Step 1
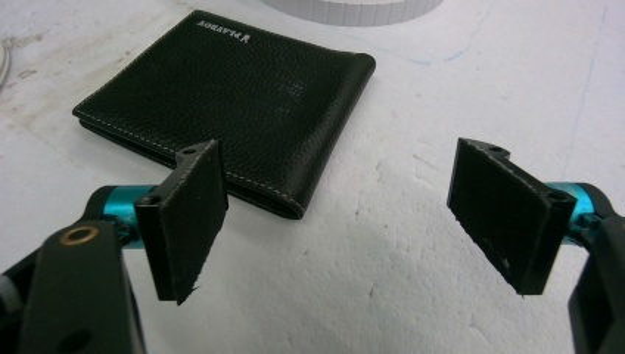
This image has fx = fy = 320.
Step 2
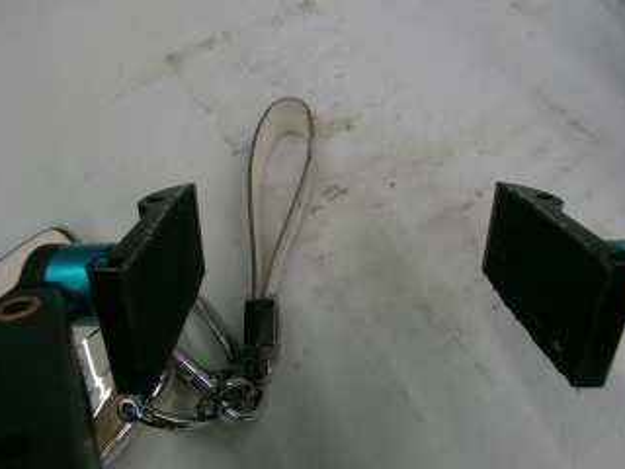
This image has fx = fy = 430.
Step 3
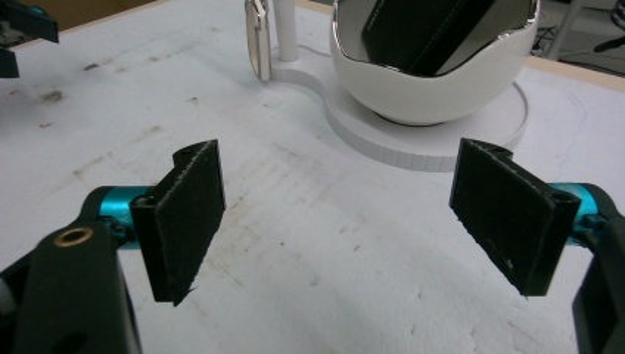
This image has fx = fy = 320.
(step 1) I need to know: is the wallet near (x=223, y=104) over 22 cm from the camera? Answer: Nope.
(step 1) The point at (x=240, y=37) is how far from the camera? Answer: 17.1 cm, roughly.
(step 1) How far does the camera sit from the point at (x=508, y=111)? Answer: About 17.6 cm.
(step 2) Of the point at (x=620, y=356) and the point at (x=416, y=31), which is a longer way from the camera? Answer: It's the point at (x=416, y=31).
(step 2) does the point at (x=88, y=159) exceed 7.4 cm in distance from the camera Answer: Yep.
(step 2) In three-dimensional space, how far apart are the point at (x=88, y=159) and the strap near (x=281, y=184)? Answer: That's roughly 7.2 cm.
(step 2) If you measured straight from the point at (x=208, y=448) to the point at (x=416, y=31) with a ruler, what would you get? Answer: Approximately 18.1 cm.
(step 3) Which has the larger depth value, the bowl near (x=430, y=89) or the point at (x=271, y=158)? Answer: Looks like the point at (x=271, y=158).
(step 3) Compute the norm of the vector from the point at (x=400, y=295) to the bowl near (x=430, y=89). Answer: Estimated: 11.9 cm.
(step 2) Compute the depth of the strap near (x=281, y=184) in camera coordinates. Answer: 14.9 cm from the camera.
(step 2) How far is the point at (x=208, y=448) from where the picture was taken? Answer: Looks like 11.0 cm.
